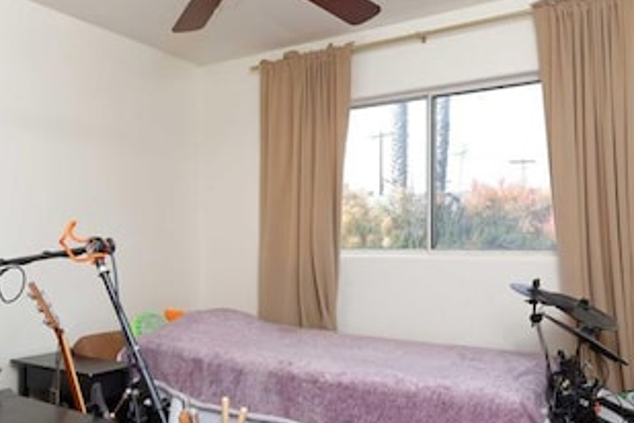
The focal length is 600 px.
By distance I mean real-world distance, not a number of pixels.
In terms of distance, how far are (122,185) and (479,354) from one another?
2.27m

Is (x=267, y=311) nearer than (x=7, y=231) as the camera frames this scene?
No

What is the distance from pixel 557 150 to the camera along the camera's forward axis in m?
3.02

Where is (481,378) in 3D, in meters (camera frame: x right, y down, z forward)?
(0.62, 0.65, 2.33)

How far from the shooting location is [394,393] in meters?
2.30

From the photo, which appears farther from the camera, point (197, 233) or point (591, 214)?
point (197, 233)

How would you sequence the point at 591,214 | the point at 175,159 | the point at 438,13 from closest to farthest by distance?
the point at 591,214, the point at 438,13, the point at 175,159

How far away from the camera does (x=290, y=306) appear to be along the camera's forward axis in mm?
3655

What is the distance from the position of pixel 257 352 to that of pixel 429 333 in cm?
107

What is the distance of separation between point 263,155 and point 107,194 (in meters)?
1.01

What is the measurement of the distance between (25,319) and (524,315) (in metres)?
2.59

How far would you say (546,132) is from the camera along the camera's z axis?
3.08m

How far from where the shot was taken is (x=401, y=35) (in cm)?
355

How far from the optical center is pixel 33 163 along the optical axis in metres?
3.12

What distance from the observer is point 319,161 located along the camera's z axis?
11.9ft

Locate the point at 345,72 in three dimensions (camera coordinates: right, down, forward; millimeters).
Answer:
(151, -801, 3623)

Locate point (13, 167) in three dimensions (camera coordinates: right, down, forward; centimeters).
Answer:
(-159, -23, 301)

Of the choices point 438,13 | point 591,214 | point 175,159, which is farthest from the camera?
point 175,159

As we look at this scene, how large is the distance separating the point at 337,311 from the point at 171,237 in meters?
1.25

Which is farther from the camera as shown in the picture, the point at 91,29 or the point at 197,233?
the point at 197,233

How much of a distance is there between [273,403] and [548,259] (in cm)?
156

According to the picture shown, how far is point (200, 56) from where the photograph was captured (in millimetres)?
4125

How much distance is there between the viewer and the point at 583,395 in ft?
7.08
